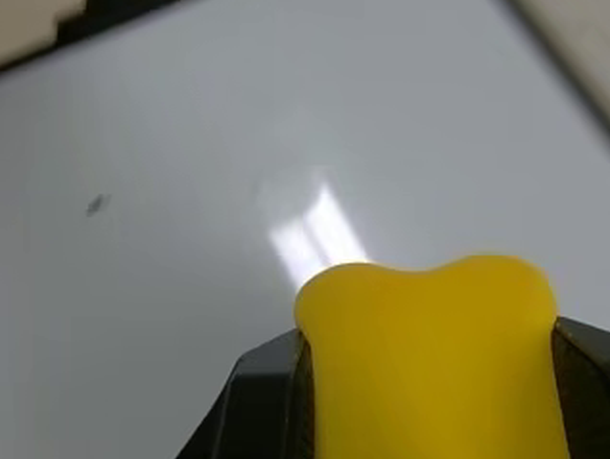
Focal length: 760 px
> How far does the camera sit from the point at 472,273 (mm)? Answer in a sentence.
The point at 472,273 appears at a camera distance of 99mm.
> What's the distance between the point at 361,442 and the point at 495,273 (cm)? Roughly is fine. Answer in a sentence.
The actual distance between the point at 361,442 and the point at 495,273 is close to 3cm.
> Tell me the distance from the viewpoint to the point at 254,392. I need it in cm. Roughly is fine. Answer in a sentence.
The camera sees the point at 254,392 at a depth of 8cm.
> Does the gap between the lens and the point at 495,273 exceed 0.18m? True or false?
False.
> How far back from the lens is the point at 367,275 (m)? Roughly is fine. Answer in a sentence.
From the viewpoint of this photo, the point at 367,275 is 0.10m away.
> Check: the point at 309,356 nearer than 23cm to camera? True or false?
True.
